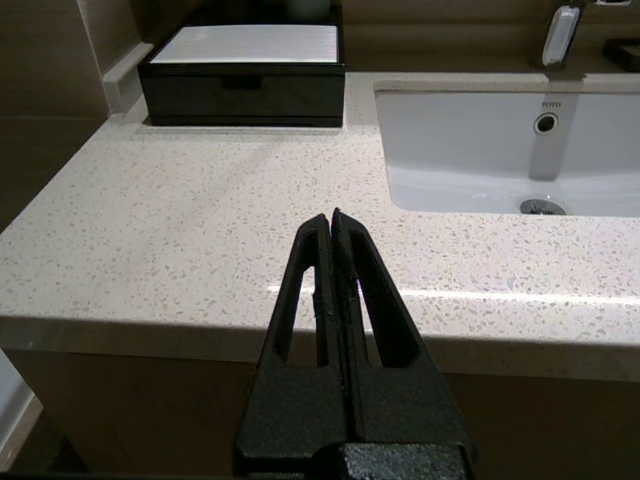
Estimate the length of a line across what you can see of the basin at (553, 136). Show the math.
True span ≈ 14.6 cm
Endpoints: (553, 201), (554, 94)
Span in the image = √((554 - 553)² + (201 - 94)²) = 107 px
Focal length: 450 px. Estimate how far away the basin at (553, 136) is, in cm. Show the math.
Distance from the camera = focal length · true span / span in the image = 450 · 14.6 / 107 = 61.4 cm
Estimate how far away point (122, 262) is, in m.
0.333
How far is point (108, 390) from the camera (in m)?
0.367
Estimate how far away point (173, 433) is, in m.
0.407
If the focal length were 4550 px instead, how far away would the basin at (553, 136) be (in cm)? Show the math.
Distance from the camera = focal length · true span / span in the image = 4550 · 14.6 / 107 = 620.8 cm
